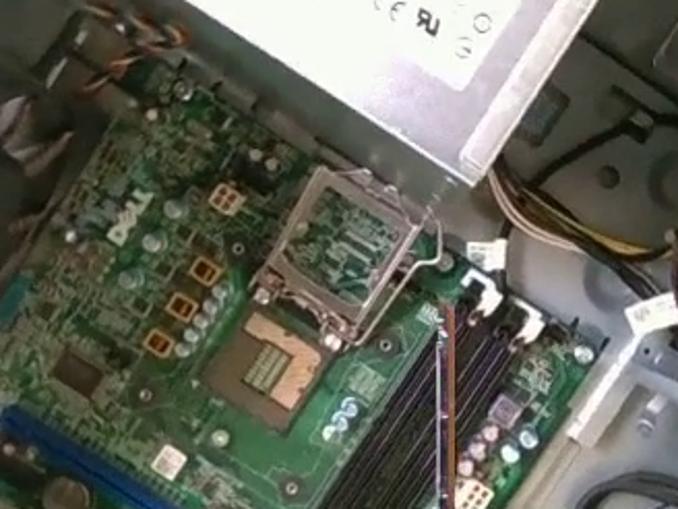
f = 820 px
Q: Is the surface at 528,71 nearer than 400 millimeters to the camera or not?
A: yes
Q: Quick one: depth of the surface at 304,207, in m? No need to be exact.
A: 0.33 meters
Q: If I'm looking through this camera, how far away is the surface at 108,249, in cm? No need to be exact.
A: 36 centimeters
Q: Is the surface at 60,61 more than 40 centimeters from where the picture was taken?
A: no
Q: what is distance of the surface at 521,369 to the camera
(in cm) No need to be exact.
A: 35 centimeters
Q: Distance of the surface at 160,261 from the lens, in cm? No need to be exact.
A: 36 centimeters
